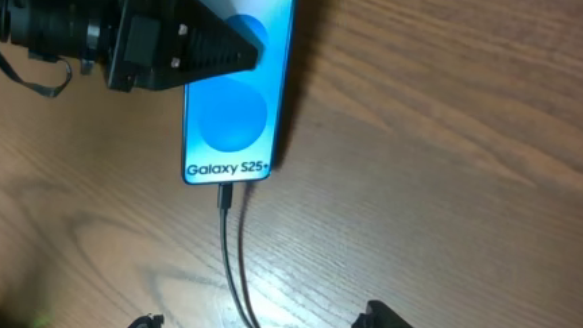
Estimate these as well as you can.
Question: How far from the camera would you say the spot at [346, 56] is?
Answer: 36.4 cm

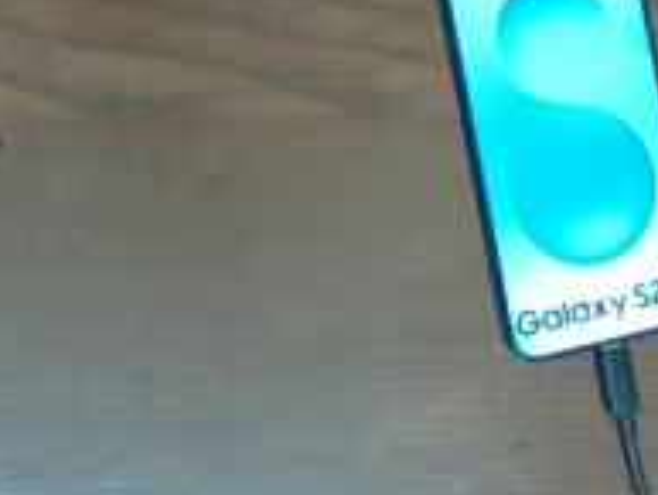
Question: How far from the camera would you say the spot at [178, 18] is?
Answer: 36.0 cm

